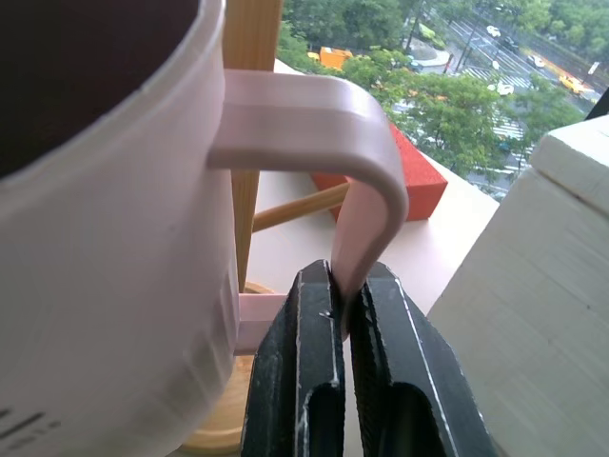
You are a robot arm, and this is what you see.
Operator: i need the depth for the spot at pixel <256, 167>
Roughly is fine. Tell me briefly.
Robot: About 61 millimeters.
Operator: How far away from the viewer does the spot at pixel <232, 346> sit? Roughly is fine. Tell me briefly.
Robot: Depth: 106 millimeters.
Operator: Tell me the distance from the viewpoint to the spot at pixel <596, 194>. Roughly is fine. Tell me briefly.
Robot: Looks like 136 millimeters.
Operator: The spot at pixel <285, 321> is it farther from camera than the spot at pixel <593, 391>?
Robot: no
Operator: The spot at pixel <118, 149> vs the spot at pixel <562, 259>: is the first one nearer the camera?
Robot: yes
